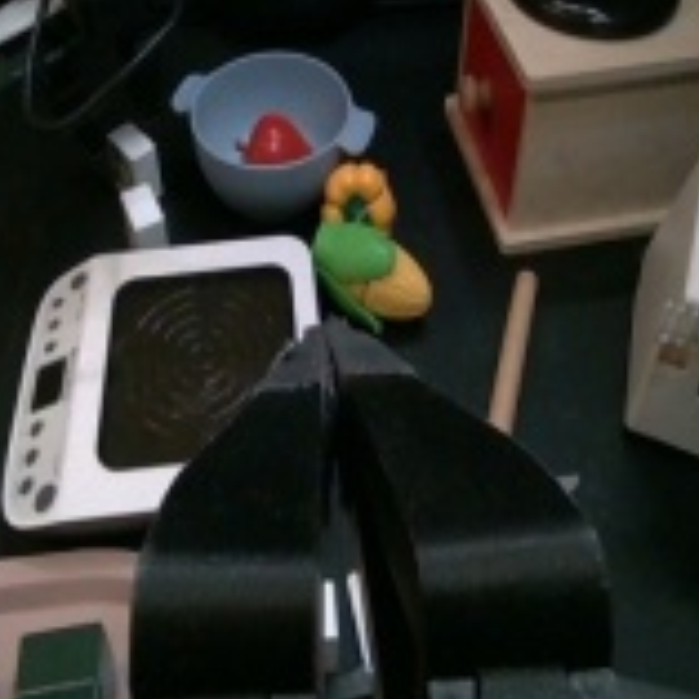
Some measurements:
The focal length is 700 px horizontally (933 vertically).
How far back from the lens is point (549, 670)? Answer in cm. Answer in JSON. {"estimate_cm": 7.6}
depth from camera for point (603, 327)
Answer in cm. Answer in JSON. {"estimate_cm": 47.2}
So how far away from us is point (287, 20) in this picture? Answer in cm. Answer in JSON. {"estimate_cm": 65.5}
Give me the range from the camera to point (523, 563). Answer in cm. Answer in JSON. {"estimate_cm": 7.8}
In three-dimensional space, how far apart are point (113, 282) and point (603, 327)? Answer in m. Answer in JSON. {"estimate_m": 0.321}
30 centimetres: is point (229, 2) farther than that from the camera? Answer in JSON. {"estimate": true}
